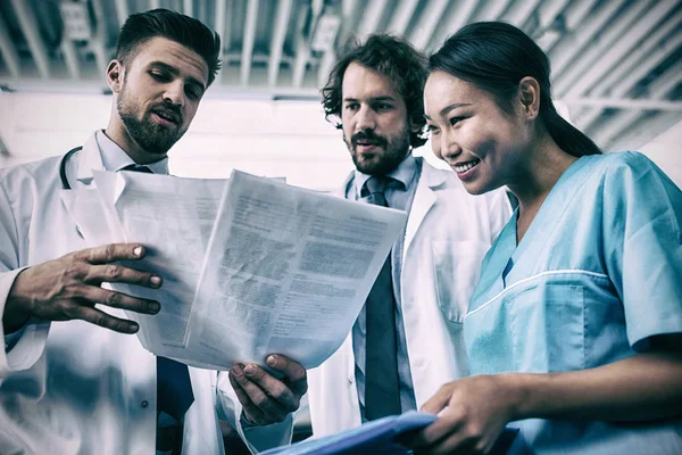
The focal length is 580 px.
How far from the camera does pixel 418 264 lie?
166 cm

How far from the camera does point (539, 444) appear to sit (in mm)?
808

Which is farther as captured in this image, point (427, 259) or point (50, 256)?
point (427, 259)

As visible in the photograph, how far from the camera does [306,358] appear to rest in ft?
3.41

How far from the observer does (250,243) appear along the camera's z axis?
852 mm

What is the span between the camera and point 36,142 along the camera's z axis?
3.64 metres

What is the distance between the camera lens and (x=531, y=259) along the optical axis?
918 millimetres

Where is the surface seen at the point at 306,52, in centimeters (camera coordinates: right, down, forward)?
(-20, -101, 338)

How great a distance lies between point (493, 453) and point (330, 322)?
32 centimetres

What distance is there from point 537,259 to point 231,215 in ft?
1.54

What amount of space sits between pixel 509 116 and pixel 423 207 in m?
0.69

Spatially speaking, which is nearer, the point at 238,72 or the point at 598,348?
the point at 598,348

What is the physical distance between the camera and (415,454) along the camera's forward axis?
783 millimetres

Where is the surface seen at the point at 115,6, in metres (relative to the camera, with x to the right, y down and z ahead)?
(-1.16, -1.13, 2.99)

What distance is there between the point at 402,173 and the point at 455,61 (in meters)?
0.74

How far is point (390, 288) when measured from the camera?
161cm

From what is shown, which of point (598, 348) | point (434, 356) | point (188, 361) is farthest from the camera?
point (434, 356)

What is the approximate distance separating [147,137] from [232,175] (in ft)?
2.35

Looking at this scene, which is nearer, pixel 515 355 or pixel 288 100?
pixel 515 355

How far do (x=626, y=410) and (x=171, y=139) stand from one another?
115 centimetres

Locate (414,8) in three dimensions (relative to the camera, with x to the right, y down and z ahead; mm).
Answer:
(386, -1152, 3068)

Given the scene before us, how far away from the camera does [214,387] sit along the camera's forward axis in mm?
1332

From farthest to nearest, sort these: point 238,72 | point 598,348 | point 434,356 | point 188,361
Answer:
1. point 238,72
2. point 434,356
3. point 188,361
4. point 598,348
